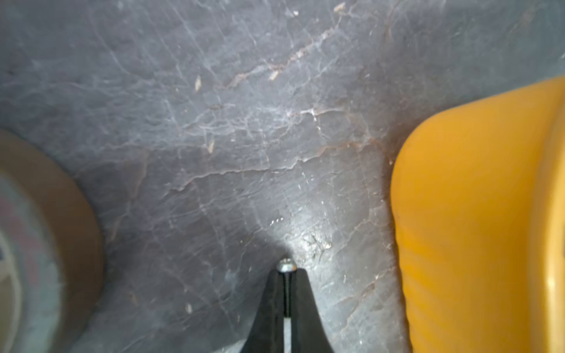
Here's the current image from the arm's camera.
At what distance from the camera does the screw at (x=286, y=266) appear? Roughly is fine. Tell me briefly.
Close to 0.09 m.
